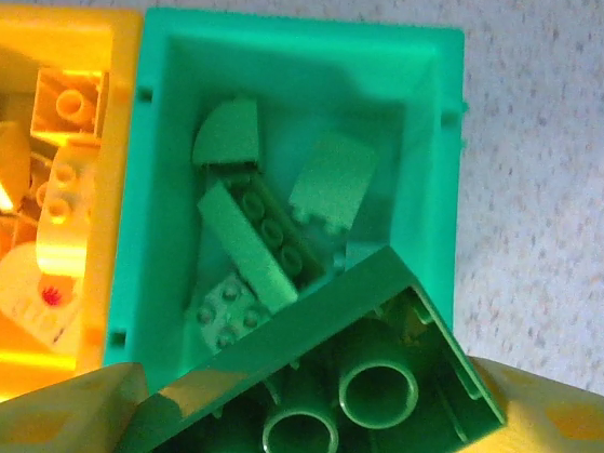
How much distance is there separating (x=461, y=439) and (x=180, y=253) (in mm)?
146

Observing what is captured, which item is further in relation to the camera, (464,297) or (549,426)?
(464,297)

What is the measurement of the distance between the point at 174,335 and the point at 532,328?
0.180 metres

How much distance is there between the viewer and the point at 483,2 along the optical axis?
237 millimetres

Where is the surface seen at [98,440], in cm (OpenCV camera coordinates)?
(-3.4, 3.6, 6.9)

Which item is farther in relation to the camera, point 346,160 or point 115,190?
point 346,160

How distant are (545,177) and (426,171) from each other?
0.110m

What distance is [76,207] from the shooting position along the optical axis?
0.596ft

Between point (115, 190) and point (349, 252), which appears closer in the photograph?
point (115, 190)

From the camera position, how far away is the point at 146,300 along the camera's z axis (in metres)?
0.155

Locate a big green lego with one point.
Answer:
(319, 391)

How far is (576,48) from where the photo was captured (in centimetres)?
23.3

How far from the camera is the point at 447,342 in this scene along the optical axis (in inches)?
3.14

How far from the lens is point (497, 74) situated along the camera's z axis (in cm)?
23.3

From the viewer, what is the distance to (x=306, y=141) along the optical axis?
22.7 centimetres

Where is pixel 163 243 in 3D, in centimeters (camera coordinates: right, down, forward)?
(-5.5, 0.7, 16.8)

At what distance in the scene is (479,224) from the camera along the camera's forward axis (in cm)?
22.6

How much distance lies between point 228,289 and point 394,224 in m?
0.084
